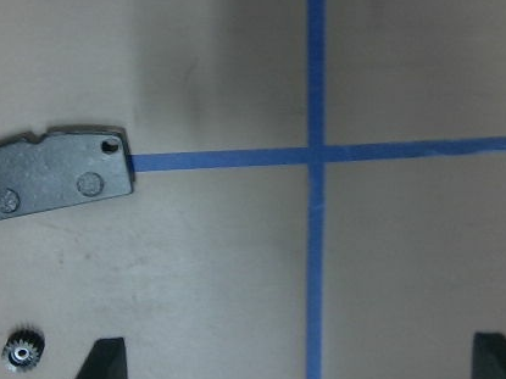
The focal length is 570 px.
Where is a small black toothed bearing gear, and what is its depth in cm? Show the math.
Location: (22, 350)
Endpoints: (15, 372), (29, 330)
Size in pixels = √((29 − 15)² + (372 − 330)²) = 44 px
True size ≈ 2.6 cm
Depth = focal length × true size ÷ size in pixels = 570 × 2.6 ÷ 44 = 33.7 cm
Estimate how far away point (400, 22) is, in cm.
31.6
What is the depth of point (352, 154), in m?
0.33
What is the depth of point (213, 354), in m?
0.35
